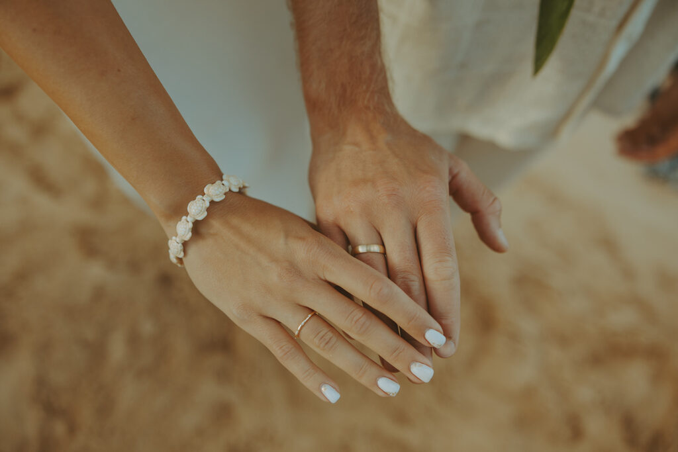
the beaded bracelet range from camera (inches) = 11.2
